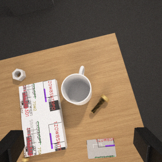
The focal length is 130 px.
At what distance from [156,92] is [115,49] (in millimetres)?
935

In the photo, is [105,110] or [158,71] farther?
[158,71]

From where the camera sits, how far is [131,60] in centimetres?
129.3

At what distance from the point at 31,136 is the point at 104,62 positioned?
33.9 cm

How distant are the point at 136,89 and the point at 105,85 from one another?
0.883 meters

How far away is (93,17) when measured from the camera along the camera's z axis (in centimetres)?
144.5

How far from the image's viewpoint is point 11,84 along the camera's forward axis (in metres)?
0.491

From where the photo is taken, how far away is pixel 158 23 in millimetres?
1353

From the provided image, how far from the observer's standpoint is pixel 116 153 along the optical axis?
1.329 feet

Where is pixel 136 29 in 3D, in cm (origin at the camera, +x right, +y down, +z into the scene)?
(57.3, -52.6, 136.2)

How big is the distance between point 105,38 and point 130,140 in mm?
357

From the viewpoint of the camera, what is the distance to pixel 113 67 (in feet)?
1.537

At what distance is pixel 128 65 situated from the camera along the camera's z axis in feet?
4.216

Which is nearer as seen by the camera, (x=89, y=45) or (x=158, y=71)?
(x=89, y=45)

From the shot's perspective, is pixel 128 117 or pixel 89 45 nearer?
pixel 128 117

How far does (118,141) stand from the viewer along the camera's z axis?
413mm

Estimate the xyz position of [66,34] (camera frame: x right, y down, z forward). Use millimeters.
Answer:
(-160, -499, 1429)
